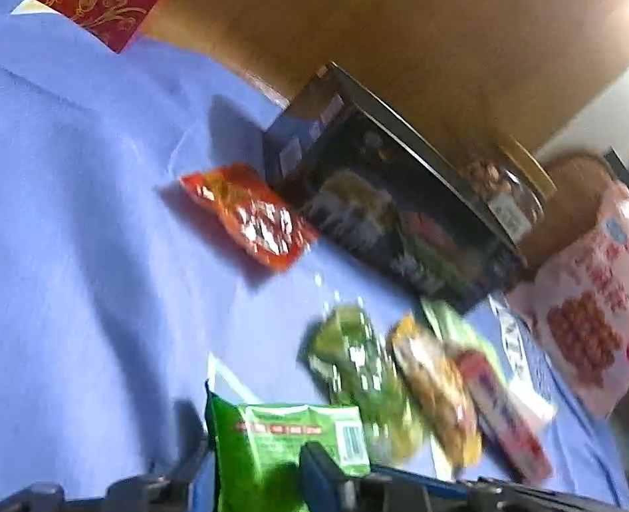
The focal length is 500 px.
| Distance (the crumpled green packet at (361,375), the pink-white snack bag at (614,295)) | 45.2 centimetres |
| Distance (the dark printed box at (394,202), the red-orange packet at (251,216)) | 10.7 centimetres |
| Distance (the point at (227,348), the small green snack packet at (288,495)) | 6.8 centimetres |
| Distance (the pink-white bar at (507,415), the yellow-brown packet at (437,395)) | 7.1 centimetres |
